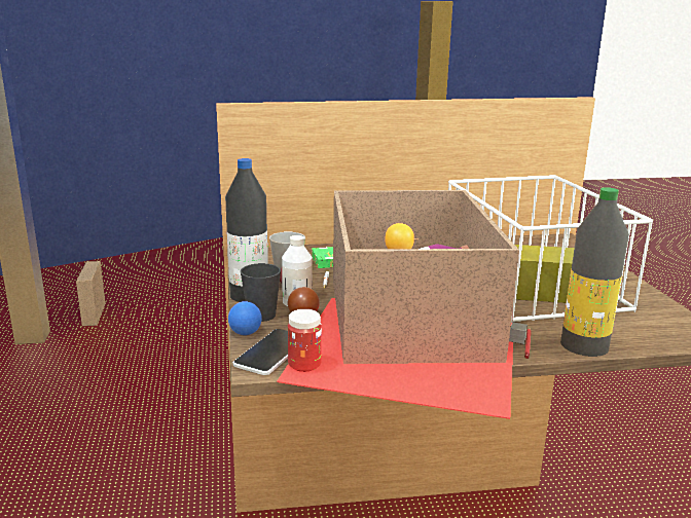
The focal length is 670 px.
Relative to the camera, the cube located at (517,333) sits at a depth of 1.3 meters.
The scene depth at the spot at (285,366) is 1.2 meters.
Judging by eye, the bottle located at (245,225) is 1.4 meters from the camera.
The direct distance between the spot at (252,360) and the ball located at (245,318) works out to 0.1 meters.
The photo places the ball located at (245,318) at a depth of 1.3 meters.
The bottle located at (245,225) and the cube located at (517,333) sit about 0.6 meters from each other.
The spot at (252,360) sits 1.2 meters from the camera.
